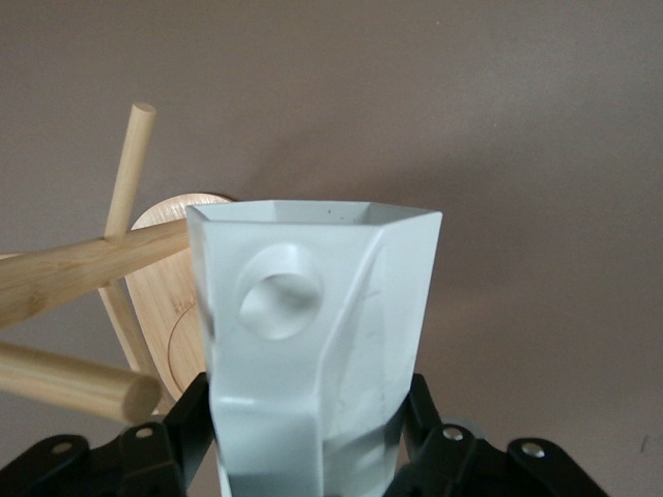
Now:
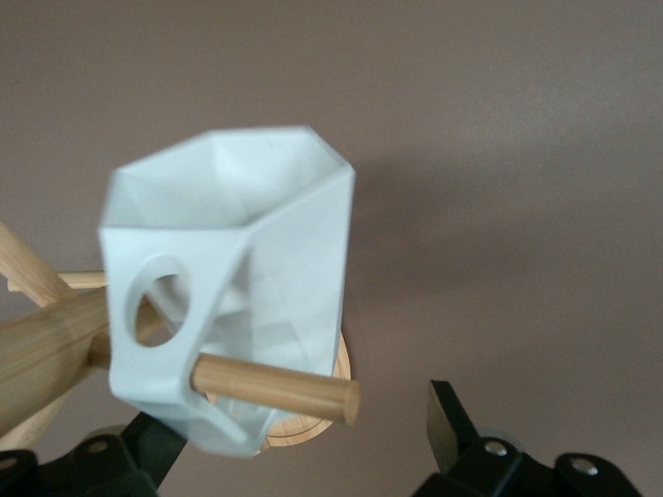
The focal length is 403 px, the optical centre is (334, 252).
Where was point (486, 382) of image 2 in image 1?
[448, 351]
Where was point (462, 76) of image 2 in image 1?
[408, 32]
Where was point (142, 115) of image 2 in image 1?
[68, 90]
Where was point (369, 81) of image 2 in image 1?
[309, 42]
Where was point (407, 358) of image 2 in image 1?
hidden
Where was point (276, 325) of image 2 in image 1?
moved
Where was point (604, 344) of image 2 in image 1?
[566, 306]
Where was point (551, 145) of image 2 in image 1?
[505, 102]
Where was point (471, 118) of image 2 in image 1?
[420, 77]
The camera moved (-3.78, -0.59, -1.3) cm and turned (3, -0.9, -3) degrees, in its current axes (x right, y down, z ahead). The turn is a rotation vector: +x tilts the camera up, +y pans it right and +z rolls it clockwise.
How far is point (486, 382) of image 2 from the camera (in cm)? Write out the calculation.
Same point in image 1: (448, 351)
Lens distortion: small
With the camera's turn undone = (448, 351) rotated by (-3, 0.9, 3) degrees = (451, 380)
Shift in x = 451 − 486 = -35 px
Pixels from centre = 451 − 334 = 117 px
Depth = (focal length × move right − pixels from centre × move ahead) ÷ shift = (403 × (-3.78) − 117 × (-1.3)) ÷ (-35) = (-1523.34 − (-152.1)) ÷ (-35) = -1371.24 ÷ (-35) = 39.2 cm
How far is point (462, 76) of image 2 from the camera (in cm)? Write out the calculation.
Same point in image 1: (408, 32)
Lens distortion: small
With the camera's turn undone = (408, 32) rotated by (-3, 0.9, 3) degrees = (423, 62)
Shift in x = 423 − 462 = -39 px
Pixels from centre = 423 − 334 = 89 px
Depth = (focal length × move right − pixels from centre × move ahead) ÷ shift = (403 × (-3.78) − 89 × (-1.3)) ÷ (-39) = (-1523.34 − (-115.7)) ÷ (-39) = -1407.64 ÷ (-39) = 36.1 cm
